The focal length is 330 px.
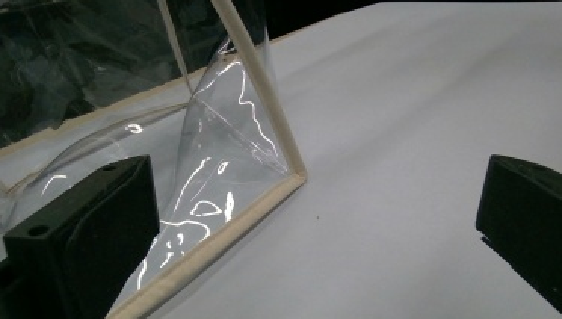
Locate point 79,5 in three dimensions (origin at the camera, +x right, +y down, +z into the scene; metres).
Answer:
(-0.196, -0.150, 0.329)

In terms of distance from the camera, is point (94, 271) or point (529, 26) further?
point (529, 26)

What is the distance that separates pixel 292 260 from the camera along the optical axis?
17.4 cm

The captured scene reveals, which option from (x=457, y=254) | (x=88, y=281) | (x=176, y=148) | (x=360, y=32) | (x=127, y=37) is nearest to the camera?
(x=88, y=281)

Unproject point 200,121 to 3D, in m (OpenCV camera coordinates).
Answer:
(-0.082, -0.039, 0.342)

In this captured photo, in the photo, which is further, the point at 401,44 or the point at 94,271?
the point at 401,44

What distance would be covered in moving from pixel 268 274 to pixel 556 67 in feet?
1.132

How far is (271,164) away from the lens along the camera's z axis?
0.255m

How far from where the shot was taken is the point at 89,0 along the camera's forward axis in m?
0.331

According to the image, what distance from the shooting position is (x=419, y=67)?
36.4 cm

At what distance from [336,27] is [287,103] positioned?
297 millimetres

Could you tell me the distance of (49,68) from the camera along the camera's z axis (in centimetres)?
35.3

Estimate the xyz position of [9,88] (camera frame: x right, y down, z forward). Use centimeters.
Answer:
(-27.9, -7.3, 34.9)

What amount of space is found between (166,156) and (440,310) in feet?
0.780

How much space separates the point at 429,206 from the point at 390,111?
12.6cm

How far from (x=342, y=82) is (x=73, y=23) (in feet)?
0.923

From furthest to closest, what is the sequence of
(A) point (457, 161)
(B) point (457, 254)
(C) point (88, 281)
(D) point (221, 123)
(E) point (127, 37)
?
(E) point (127, 37), (D) point (221, 123), (A) point (457, 161), (B) point (457, 254), (C) point (88, 281)

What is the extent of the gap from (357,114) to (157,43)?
9.81 inches

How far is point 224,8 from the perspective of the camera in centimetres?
18.4

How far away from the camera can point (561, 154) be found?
0.204 meters

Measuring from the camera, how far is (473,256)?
156 millimetres

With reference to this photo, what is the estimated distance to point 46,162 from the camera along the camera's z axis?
1.074 ft

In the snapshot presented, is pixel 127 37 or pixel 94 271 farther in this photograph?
pixel 127 37
